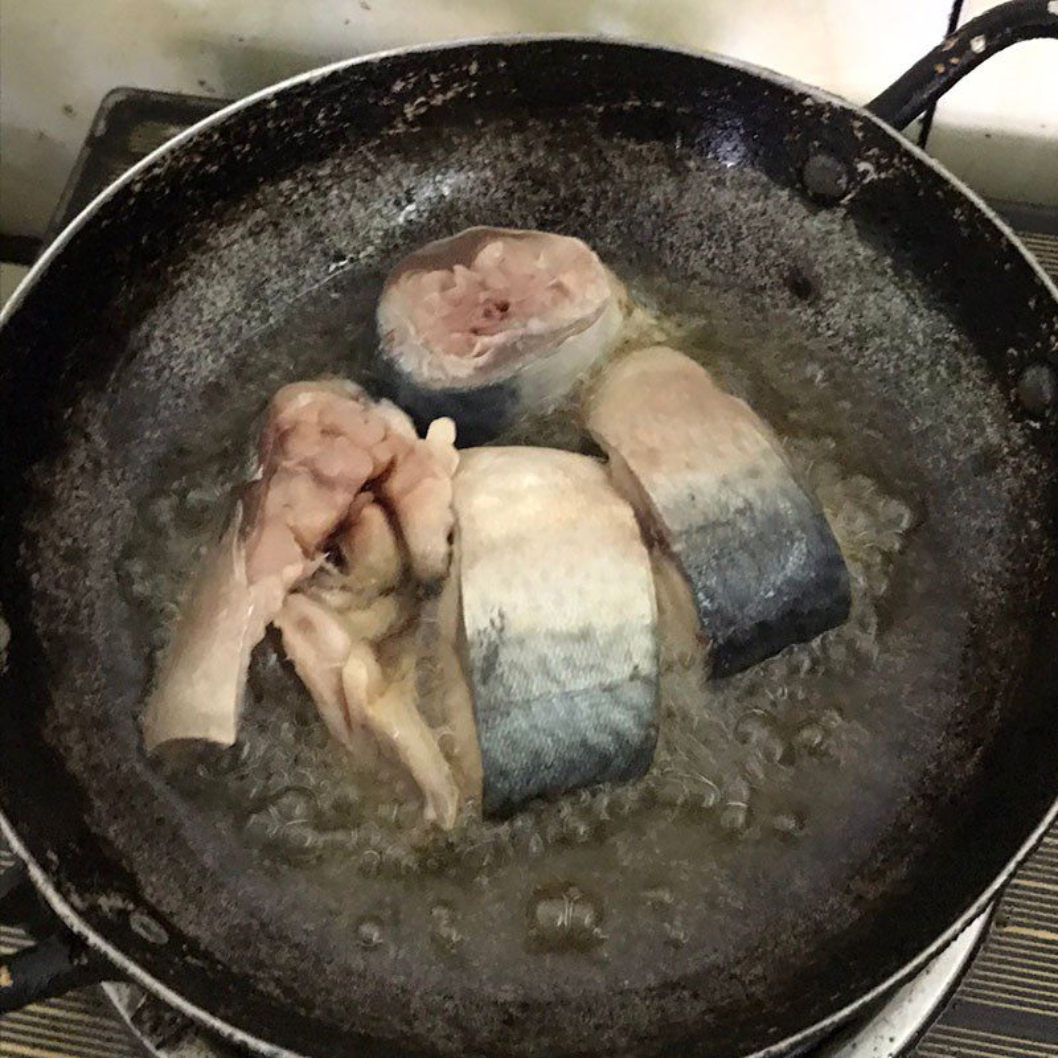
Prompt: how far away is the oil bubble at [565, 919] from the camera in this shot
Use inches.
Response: 16.6

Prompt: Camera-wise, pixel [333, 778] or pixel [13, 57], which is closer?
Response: pixel [333, 778]

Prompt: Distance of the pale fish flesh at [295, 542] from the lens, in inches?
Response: 16.9

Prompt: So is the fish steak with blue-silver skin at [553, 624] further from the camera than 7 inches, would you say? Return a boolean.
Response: true

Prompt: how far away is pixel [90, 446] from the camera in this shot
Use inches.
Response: 18.4

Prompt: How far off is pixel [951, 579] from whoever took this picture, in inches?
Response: 18.0

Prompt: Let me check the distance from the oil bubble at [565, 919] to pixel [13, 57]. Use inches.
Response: 13.6

